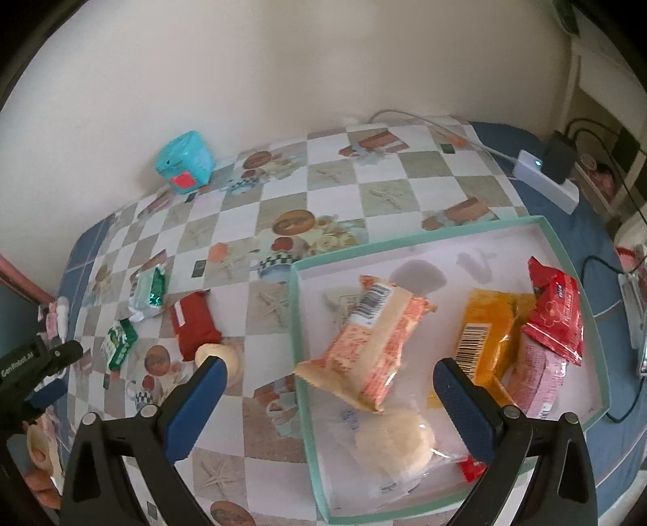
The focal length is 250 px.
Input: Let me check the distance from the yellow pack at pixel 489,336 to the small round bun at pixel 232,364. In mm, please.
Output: about 221 millimeters
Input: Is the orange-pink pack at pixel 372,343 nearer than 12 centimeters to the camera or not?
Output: no
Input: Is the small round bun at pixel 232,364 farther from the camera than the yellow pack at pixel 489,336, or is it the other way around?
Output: the small round bun
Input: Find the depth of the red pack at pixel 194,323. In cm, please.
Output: about 22.8 centimeters
